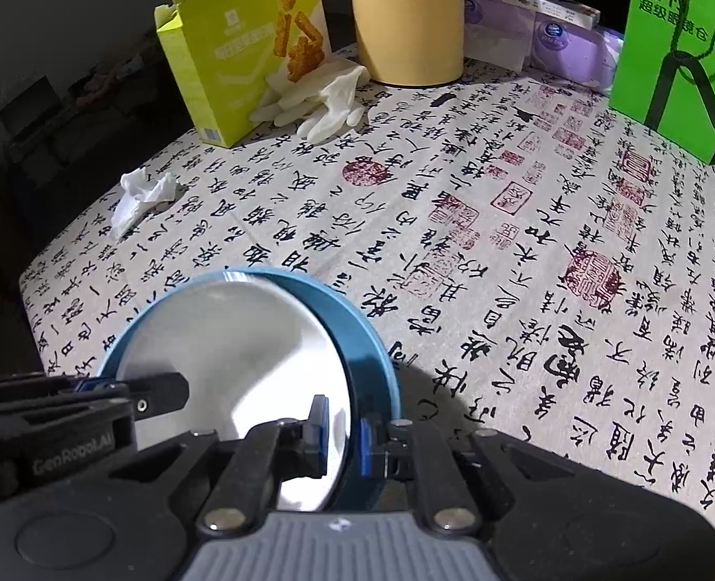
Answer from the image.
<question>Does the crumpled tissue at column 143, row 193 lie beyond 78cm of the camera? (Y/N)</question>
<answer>N</answer>
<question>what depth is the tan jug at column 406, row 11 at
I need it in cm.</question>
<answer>That's 36.9cm.</answer>
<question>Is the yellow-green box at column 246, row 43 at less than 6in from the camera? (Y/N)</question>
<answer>N</answer>
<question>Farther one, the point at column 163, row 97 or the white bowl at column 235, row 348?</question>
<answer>The point at column 163, row 97 lies farther out.</answer>
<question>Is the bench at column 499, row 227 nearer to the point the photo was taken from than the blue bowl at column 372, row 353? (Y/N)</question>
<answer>N</answer>
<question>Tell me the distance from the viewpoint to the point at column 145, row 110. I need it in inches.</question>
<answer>Close to 60.8in.</answer>
